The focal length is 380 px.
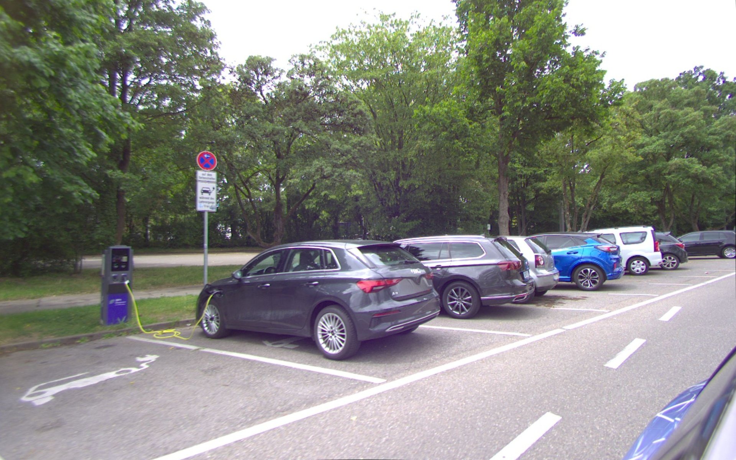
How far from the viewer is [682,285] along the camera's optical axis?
9594mm

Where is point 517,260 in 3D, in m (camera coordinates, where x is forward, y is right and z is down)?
(6.58, 2.67, 0.59)

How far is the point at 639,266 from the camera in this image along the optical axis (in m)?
13.1

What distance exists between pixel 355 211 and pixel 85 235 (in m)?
22.1

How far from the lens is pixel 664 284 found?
9887mm

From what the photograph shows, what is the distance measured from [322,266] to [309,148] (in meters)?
11.4

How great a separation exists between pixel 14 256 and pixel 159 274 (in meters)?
4.45

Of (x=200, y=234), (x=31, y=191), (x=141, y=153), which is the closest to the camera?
(x=31, y=191)

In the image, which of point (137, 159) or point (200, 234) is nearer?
point (137, 159)

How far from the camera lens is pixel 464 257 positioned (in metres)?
6.83

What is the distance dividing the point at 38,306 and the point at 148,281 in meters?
3.83

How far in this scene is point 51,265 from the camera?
1370 centimetres

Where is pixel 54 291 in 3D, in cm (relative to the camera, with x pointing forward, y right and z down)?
(1081, -878, 180)

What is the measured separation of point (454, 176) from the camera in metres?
20.8

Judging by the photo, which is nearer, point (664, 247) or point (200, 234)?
point (664, 247)

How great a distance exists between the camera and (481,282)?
21.5 ft

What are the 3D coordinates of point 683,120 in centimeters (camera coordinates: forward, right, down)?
(2433, 2049, -649)

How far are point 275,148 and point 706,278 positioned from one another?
1542 centimetres

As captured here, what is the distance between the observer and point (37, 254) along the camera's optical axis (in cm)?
1377

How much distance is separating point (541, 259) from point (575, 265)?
2520 millimetres

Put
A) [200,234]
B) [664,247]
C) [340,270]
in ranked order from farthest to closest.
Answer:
[200,234] > [664,247] > [340,270]

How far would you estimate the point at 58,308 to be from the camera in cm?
796

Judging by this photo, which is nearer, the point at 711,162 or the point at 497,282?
the point at 497,282
